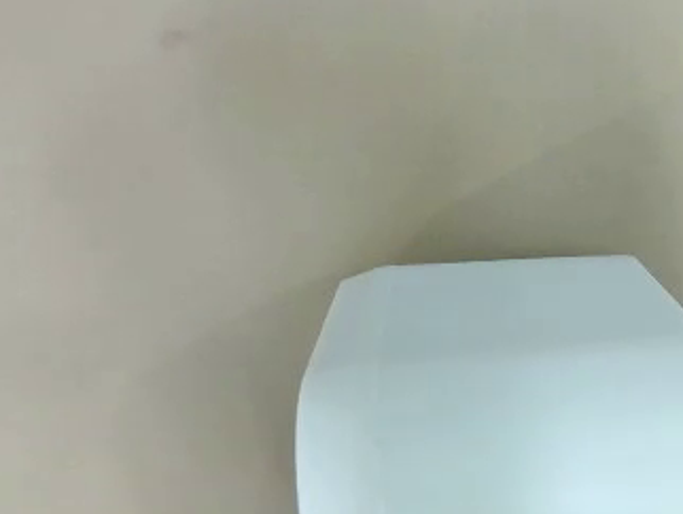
What depth does the camera see the small white box at 522,487 at?
It's roughly 7.1 centimetres from the lens.
How far off is the bare table at 37,251 from whoever took this picture?
14.6 centimetres or so.
distance from camera to the spot at pixel 499,69?
About 12.8 centimetres.
Which is nearer to the camera, would you say: the spot at pixel 37,224 or the spot at pixel 397,334?
The nearer one is the spot at pixel 397,334.
What is the distance between the camera and the spot at pixel 77,264?
I'd say 14.6 centimetres.
Given the spot at pixel 501,468 and the spot at pixel 569,143, return the one farther from the camera.
The spot at pixel 569,143.
